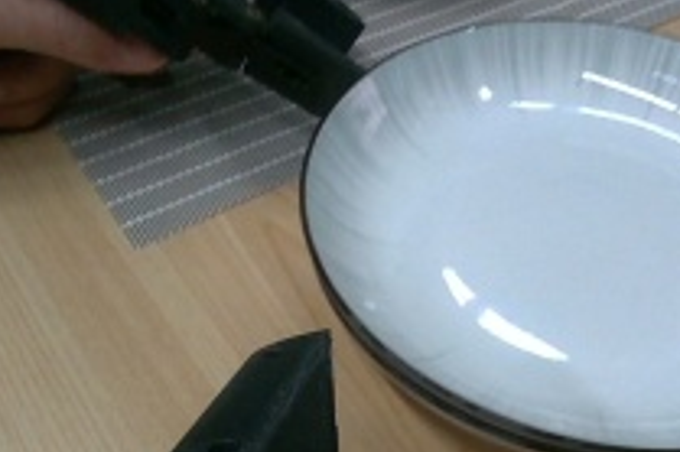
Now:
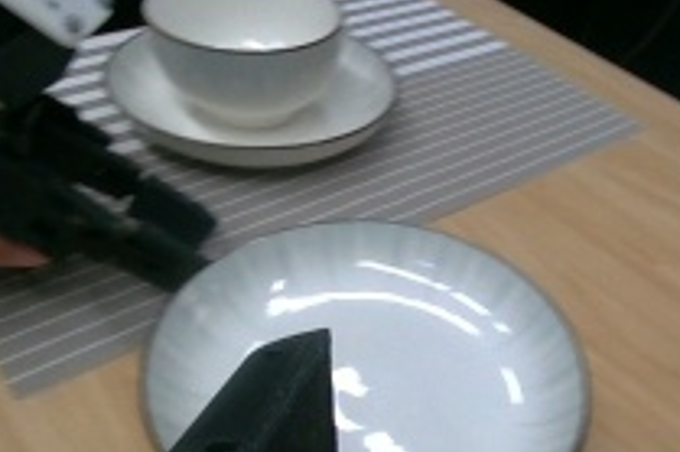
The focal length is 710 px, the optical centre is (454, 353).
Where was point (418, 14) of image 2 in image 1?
out of view
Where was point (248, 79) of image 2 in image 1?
out of view
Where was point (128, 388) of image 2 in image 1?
[270, 235]
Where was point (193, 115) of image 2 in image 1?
out of view
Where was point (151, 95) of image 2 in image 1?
out of view
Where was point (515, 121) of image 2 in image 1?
out of view
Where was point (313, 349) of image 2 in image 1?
on the gripper
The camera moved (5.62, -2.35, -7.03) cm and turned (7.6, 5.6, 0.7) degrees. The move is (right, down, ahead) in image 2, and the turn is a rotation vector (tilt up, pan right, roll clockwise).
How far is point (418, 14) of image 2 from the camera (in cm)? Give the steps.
Same point in image 1: out of view, so can't triangulate
Depth by eye ≈ 62.4 cm
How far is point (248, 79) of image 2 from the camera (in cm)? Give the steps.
Same point in image 1: out of view, so can't triangulate
Depth by eye ≈ 39.4 cm
